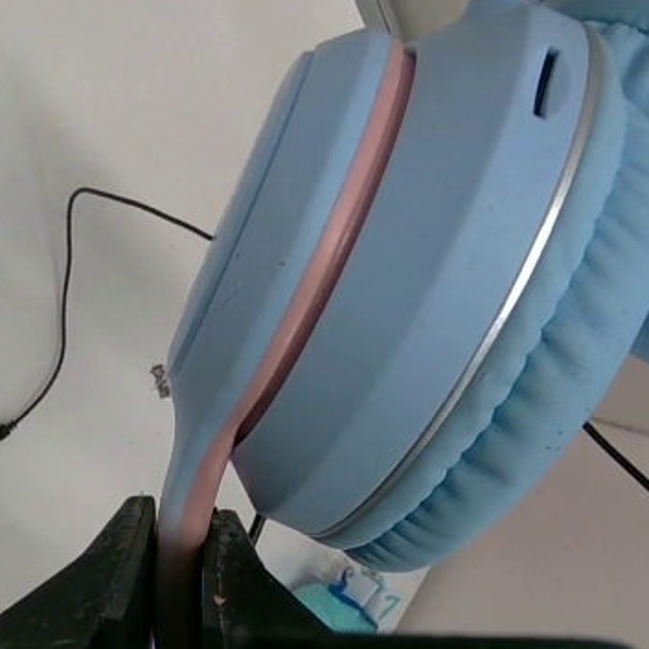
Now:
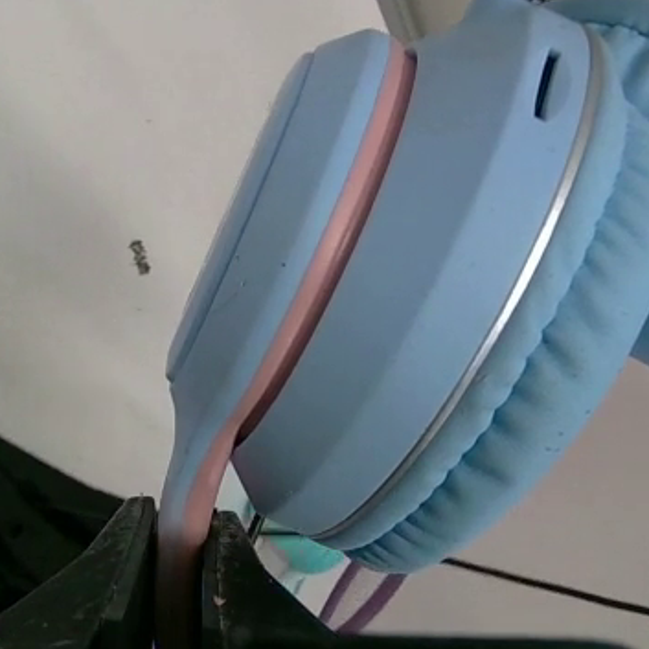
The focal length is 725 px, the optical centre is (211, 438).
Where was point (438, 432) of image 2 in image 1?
moved
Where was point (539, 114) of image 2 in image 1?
moved
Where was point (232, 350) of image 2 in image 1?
moved
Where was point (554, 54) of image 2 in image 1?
moved
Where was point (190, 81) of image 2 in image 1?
[215, 204]
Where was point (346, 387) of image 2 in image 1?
moved
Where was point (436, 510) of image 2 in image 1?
on the gripper
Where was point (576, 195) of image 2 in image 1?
moved
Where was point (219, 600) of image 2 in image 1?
on the gripper
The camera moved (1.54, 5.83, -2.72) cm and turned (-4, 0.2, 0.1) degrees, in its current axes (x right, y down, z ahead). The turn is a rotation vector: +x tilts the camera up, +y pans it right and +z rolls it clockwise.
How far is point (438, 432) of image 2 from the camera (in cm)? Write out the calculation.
In image 1: it moved, so can't triangulate
Estimated depth ≈ 9.9 cm
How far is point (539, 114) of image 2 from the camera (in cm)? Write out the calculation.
In image 1: it moved, so can't triangulate
Estimated depth ≈ 9.6 cm
